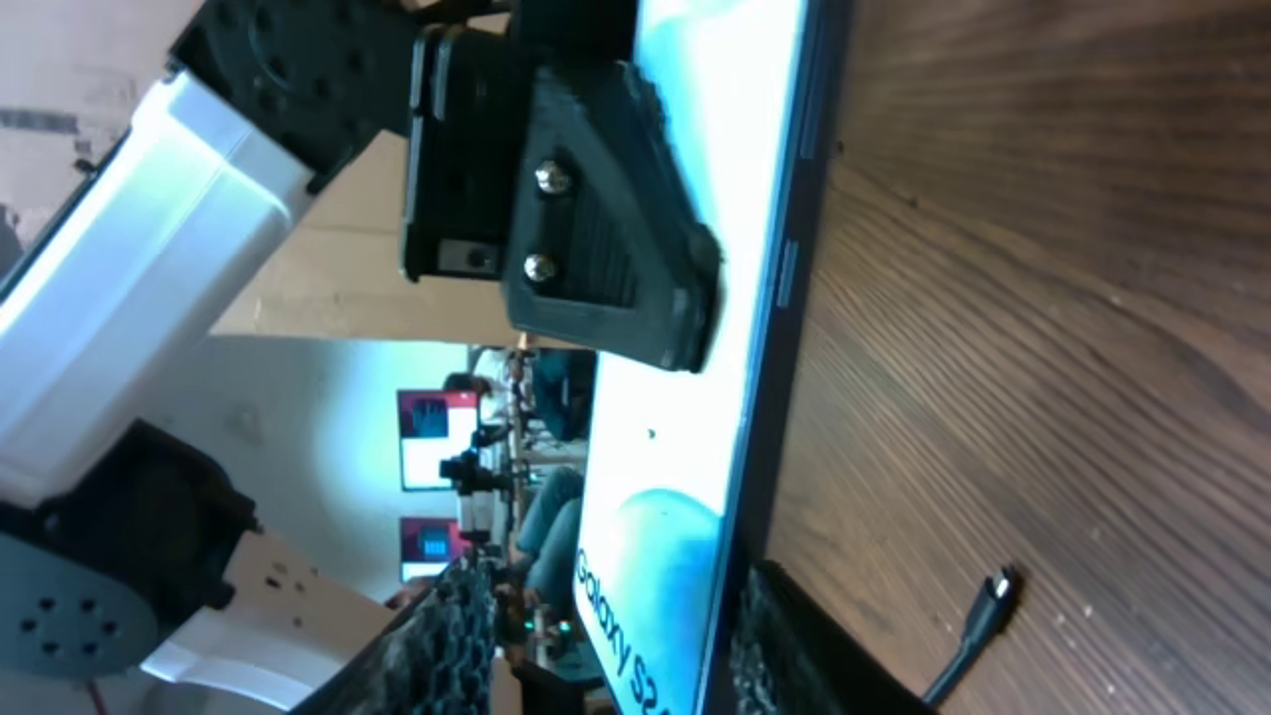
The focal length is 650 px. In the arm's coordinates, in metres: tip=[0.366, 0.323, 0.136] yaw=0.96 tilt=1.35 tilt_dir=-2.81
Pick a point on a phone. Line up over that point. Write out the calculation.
Phone: pixel (684, 457)
Spot straight below the gripper: (699, 588)
Offset right in the picture ≈ -0.006 m
Offset up in the picture ≈ 0.019 m
Picture right, in the arm's axes = (cos(yaw), sin(yaw)) = (cos(0.96), sin(0.96)) = (0.574, 0.819)
Picture up, in the arm's axes = (-sin(yaw), cos(yaw)) = (-0.819, 0.574)
Move = offset right × picture right + offset up × picture up = -0.006 × (0.574, 0.819) + 0.019 × (-0.819, 0.574) = (-0.019, 0.006) m
Goal = tip + move = (0.366, 0.323) + (-0.019, 0.006) = (0.347, 0.329) m
Distance to move = √((-0.019)² + 0.006²) = 0.01992 m
Already lined up (within 0.02 m)? 0.01992 < 0.02, so yes
